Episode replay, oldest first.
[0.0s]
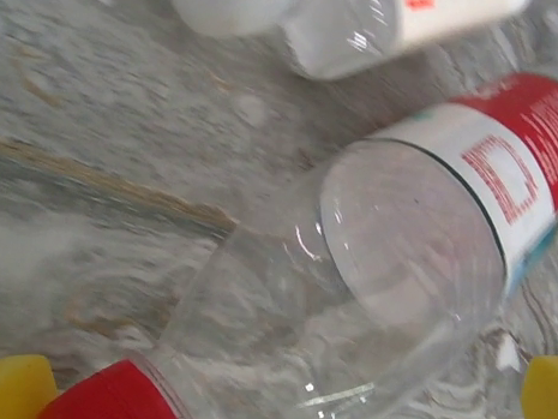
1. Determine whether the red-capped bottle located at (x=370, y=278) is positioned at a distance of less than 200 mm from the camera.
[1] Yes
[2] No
1
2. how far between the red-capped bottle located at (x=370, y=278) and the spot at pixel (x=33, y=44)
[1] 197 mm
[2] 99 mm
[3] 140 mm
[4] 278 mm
2
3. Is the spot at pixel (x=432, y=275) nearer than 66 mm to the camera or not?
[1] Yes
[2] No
2
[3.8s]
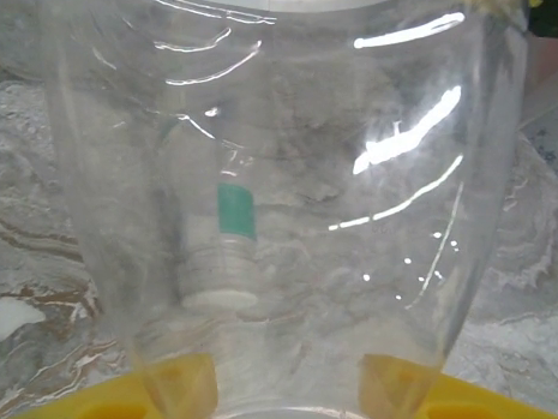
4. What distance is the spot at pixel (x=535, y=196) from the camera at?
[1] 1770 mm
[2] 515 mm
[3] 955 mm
2
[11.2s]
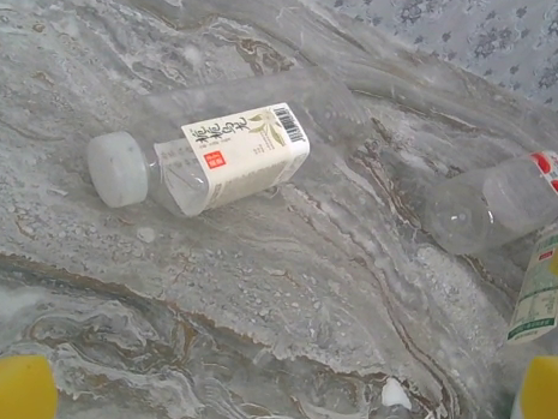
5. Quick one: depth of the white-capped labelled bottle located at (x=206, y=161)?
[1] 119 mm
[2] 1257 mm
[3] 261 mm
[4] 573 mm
3
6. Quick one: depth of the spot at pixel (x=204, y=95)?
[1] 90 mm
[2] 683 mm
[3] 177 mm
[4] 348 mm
4
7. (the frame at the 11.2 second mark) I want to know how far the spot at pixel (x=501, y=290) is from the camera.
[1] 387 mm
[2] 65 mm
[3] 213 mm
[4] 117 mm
1
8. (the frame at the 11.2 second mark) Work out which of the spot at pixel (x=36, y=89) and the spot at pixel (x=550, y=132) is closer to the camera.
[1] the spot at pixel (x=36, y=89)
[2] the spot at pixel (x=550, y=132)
1
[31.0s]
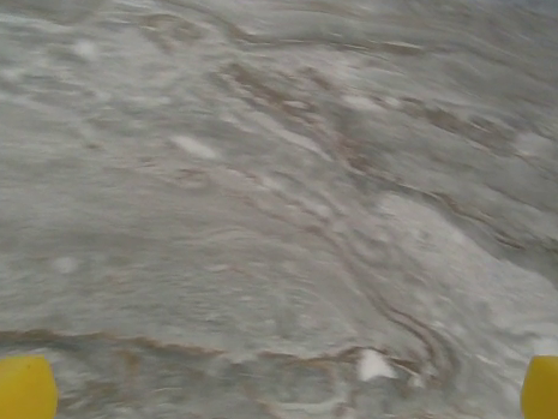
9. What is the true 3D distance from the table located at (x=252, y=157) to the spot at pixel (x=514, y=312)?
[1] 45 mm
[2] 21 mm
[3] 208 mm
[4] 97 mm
3
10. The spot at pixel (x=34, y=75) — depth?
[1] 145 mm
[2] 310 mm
2
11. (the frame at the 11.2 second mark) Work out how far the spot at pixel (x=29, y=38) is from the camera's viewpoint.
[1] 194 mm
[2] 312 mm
2
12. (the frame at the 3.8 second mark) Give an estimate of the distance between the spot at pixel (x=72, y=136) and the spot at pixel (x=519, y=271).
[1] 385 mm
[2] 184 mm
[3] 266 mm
1
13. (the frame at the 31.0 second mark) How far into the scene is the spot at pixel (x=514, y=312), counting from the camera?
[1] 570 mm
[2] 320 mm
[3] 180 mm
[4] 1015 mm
2
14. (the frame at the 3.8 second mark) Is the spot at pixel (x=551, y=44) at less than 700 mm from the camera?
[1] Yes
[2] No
1
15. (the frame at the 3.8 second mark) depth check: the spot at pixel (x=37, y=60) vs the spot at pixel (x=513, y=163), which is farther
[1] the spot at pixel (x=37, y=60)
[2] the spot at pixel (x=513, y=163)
2
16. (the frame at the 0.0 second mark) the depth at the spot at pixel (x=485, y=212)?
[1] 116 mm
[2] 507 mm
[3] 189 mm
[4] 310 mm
1
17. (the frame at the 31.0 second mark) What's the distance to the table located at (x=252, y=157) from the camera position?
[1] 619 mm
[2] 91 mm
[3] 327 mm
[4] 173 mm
3
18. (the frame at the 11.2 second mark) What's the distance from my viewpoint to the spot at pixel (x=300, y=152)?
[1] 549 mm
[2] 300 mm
2
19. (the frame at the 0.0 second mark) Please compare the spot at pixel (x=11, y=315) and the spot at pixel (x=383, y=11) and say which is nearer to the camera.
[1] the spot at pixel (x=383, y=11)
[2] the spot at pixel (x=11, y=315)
2
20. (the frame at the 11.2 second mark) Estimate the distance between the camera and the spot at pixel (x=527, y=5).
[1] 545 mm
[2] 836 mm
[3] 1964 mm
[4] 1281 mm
1
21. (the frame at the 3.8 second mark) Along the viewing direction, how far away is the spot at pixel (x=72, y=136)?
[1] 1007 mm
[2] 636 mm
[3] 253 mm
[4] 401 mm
3
